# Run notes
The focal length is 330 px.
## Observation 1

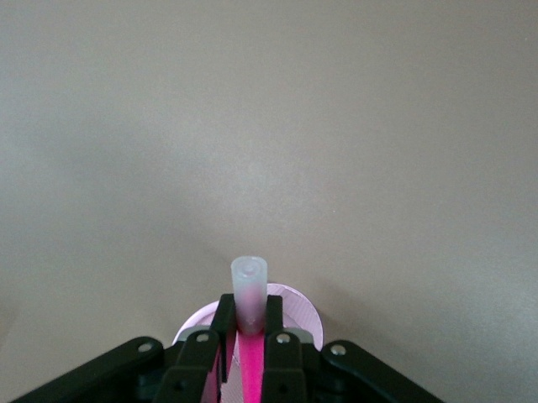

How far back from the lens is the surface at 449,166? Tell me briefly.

It's about 25.6 centimeters away.

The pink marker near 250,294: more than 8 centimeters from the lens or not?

yes

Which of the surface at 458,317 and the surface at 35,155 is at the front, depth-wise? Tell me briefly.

Closer: the surface at 458,317

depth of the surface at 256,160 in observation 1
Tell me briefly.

28.9 centimeters.

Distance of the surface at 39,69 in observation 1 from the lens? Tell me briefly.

I'd estimate 34.8 centimeters.

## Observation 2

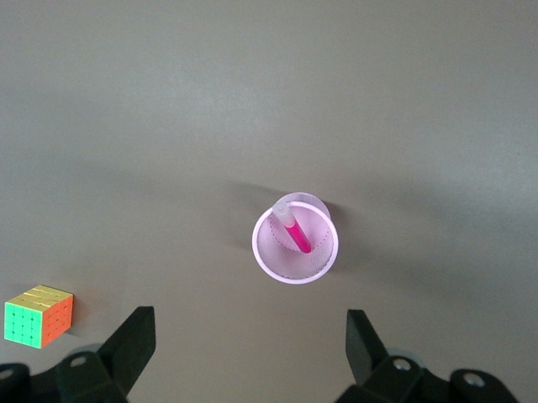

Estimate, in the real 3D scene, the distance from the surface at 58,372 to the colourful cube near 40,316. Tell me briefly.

45.3 centimeters

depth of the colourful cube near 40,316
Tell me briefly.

45.5 centimeters from the camera.

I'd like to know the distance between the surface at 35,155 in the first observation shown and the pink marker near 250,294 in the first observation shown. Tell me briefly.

The distance is about 32.6 centimeters.

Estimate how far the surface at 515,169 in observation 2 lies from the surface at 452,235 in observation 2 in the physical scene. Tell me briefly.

My estimate is 10.6 centimeters.

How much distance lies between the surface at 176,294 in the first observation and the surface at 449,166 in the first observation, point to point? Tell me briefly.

About 25.4 centimeters.

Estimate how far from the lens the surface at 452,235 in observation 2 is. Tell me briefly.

Somewhere near 41.1 centimeters.

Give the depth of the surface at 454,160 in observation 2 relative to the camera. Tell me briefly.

The camera is 39.4 centimeters from the surface at 454,160 in observation 2.

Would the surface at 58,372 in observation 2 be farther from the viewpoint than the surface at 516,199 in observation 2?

no

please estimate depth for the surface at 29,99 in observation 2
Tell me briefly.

45.8 centimeters from the camera.

